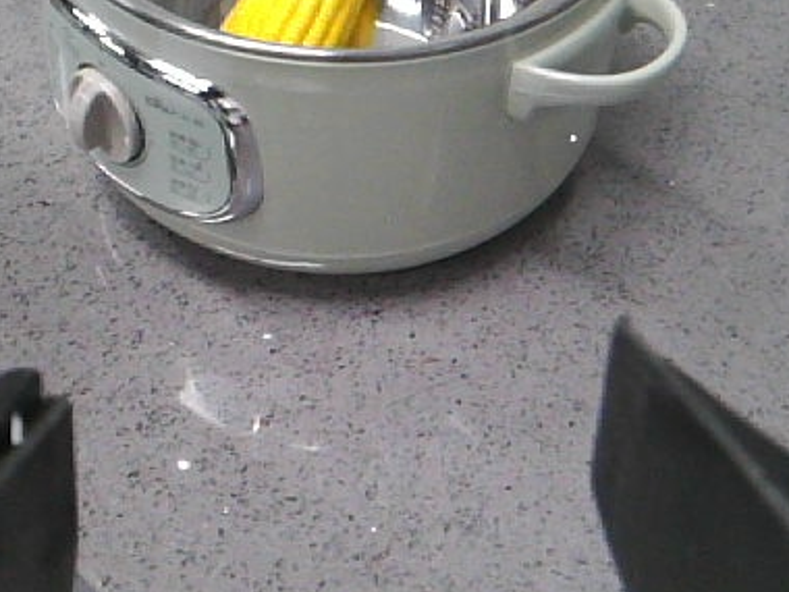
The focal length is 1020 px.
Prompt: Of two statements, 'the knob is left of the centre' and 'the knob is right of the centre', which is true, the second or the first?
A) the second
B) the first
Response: B

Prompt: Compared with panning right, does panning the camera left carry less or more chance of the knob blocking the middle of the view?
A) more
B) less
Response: A

